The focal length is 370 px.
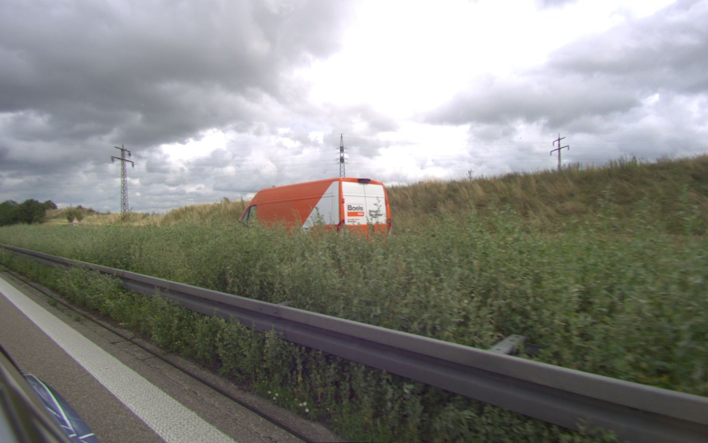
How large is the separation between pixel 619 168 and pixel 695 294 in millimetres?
25097

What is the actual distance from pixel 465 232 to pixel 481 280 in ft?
5.08

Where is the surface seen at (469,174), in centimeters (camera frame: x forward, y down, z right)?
(2886, -347, 953)

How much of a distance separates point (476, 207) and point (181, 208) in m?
64.7

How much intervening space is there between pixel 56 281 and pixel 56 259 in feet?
2.60

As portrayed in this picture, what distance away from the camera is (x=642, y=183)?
2034 centimetres

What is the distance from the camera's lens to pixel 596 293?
232 cm

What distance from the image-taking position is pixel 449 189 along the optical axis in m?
6.74

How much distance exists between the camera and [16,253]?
522 inches

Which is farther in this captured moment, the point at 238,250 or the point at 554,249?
the point at 238,250

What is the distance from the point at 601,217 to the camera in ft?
11.6

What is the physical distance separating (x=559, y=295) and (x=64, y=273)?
9.69 metres

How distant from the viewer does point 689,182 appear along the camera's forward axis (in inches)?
735

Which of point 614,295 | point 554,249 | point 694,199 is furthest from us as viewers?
point 694,199

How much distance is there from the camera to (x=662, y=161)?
21253 mm

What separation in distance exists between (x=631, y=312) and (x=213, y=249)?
5.93 metres

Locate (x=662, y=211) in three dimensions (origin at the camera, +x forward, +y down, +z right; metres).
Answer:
(18.13, -0.43, 15.47)

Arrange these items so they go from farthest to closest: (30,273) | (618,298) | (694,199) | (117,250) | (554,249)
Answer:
(694,199) → (30,273) → (117,250) → (554,249) → (618,298)

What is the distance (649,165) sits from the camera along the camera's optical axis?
2134 centimetres

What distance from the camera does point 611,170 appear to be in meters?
22.0

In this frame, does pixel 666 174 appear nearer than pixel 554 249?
No

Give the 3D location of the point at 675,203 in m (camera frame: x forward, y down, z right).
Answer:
(18.00, -0.80, 16.00)
